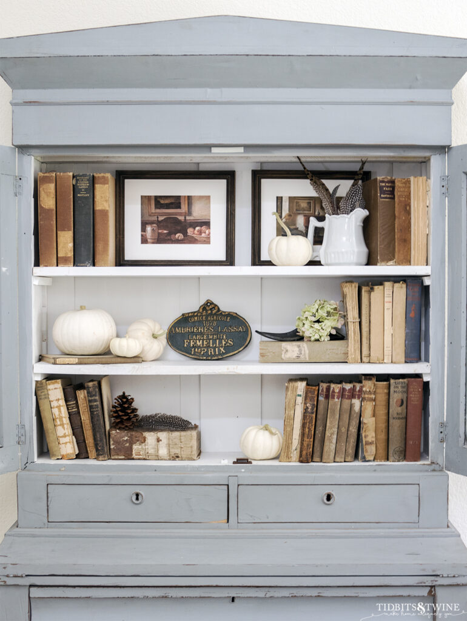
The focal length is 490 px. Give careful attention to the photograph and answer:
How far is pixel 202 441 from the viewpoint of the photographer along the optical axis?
1.89 metres

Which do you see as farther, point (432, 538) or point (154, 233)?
point (154, 233)

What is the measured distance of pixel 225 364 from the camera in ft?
5.65

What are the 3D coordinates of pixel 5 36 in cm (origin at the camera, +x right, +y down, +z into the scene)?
(-94, -113, 201)

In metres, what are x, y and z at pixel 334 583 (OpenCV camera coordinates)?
(0.30, 0.81, 1.45)

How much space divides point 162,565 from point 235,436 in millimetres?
564

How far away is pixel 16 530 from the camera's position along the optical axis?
62.0 inches

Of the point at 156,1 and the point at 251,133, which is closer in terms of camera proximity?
the point at 251,133

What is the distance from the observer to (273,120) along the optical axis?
1.53 metres

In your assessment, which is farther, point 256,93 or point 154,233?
point 154,233

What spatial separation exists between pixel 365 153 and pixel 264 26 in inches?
19.3

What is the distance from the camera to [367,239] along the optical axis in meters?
1.75

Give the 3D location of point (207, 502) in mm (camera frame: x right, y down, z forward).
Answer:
(-84, 629, 1592)

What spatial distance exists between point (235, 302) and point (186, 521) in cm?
80

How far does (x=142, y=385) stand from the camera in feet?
6.23

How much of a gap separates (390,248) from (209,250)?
65 cm

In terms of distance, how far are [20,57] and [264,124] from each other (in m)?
0.76

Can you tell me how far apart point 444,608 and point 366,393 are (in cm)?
67

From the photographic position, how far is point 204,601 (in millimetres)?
1485

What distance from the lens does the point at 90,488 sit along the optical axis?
1.60 metres

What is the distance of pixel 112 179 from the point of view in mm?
1734
